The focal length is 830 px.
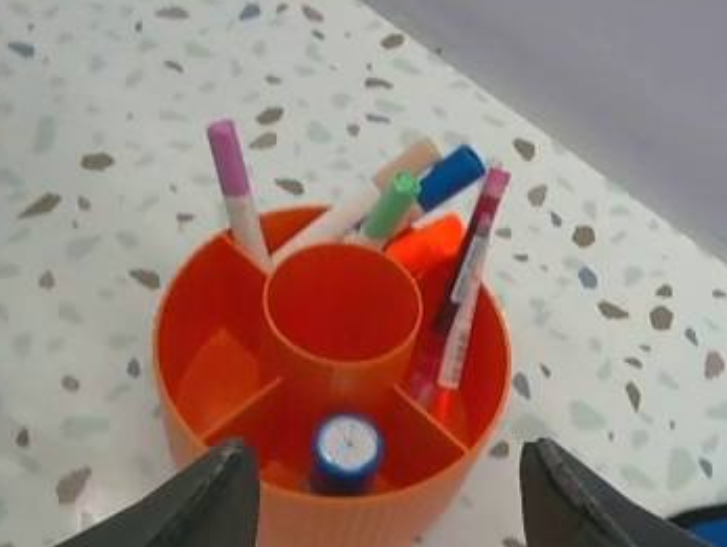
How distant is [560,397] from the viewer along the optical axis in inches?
17.66

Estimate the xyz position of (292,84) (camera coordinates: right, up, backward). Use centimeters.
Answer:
(-4.7, 12.4, -56.8)

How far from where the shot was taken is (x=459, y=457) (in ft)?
1.043

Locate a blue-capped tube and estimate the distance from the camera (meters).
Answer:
(346, 451), 0.312 meters

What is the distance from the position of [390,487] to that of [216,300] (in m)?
0.121

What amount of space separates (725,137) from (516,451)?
254mm

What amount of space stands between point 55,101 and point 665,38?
0.381 meters

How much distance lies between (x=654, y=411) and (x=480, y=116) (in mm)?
236

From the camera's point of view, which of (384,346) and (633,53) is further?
(633,53)

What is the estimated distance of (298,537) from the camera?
322 mm

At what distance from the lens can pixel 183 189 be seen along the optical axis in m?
0.503

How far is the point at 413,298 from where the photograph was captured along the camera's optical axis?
1.088ft

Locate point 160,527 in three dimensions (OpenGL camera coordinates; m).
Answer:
(-0.025, -0.031, -0.100)

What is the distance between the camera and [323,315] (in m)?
0.367

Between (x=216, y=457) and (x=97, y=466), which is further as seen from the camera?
(x=97, y=466)

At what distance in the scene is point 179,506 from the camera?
0.107 m

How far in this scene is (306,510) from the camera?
11.84 inches
